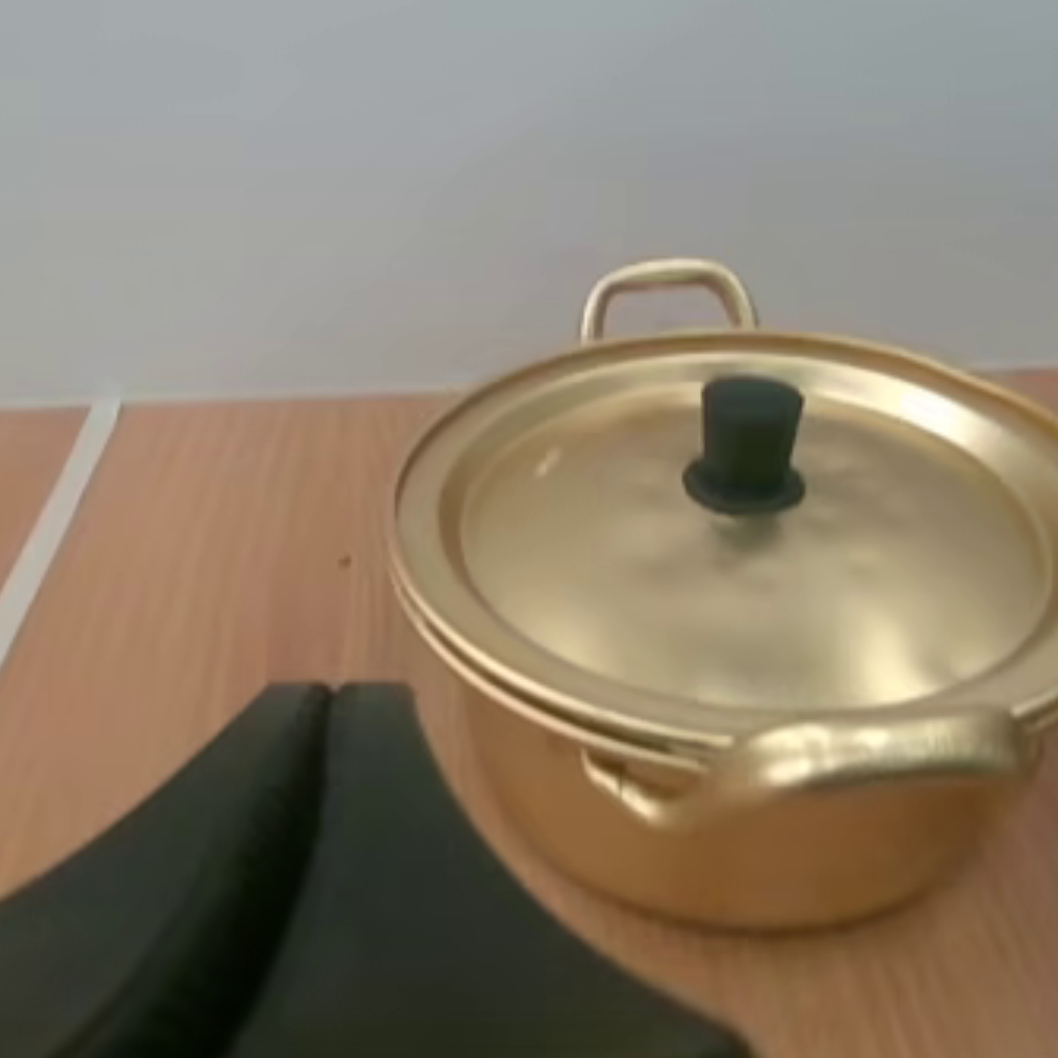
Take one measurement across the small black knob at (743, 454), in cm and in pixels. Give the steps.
Physical span ≈ 3.1 cm
Edge pixels: (743, 374), (743, 513)
Span in the image = 513 - 374 = 139 px
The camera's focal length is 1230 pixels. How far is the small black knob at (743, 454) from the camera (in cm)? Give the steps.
Depth = focal length × physical span / span in the image = 1230 × 3.1 / 139 = 27.4 cm
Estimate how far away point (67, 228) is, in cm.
46.7
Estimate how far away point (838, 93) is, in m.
0.44
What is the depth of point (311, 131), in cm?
44.8
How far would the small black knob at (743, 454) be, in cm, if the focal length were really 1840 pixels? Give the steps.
Depth = focal length × physical span / span in the image = 1840 × 3.1 / 139 = 41.0 cm
